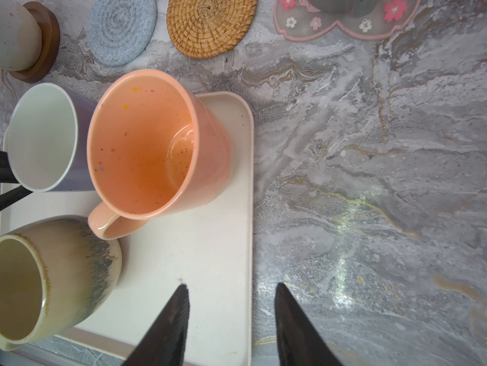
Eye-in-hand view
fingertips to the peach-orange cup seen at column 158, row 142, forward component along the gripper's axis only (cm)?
13.8 cm ahead.

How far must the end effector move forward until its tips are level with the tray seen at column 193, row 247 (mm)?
105 mm in the pointing direction.

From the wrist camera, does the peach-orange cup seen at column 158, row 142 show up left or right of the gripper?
I'm going with left.

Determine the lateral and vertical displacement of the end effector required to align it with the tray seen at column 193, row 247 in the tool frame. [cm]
The gripper should go 3.8 cm to the left and 7.3 cm down.

